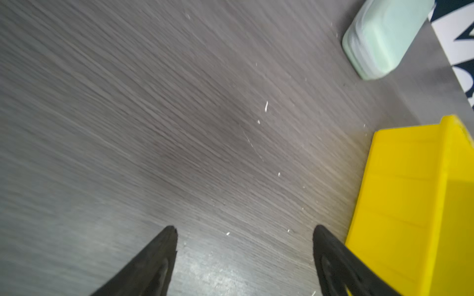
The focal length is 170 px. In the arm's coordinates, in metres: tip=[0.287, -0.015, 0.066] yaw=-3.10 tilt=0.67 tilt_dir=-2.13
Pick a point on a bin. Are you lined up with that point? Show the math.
Bin: at (405, 195)
Going straight down, the gripper lands at: (211, 212)
Gap right in the picture ≈ 0.193 m
Gap up in the picture ≈ 0.006 m
Picture right, in the arm's axes = (cos(yaw), sin(yaw)) = (cos(-3.10), sin(-3.10)) = (-0.999, -0.042)
Picture up, in the arm's axes = (-sin(yaw), cos(yaw)) = (0.042, -0.999)
Move = gap right × picture right + gap up × picture up = 0.193 × (-0.999, -0.042) + 0.006 × (0.042, -0.999) = (-0.193, -0.014) m
Target = tip + move = (0.287, -0.015) + (-0.193, -0.014) = (0.094, -0.029) m
Distance to move = √((-0.193)² + (-0.014)²) = 0.194 m
Lined up (within 0.02 m)? 0.194 ≥ 0.02, so no
